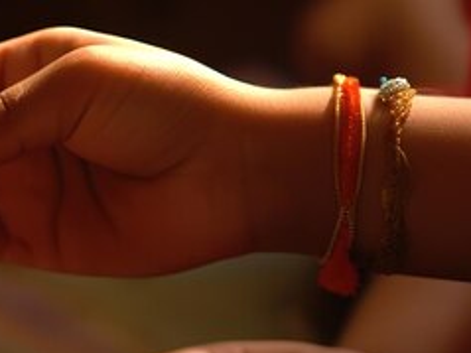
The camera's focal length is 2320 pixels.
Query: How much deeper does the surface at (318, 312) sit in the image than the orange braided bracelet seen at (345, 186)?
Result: 189mm
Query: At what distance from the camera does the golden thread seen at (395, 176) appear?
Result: 631mm
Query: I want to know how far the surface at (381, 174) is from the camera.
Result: 636mm
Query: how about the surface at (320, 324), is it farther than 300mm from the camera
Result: Yes
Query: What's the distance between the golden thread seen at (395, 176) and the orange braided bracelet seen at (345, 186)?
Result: 13mm
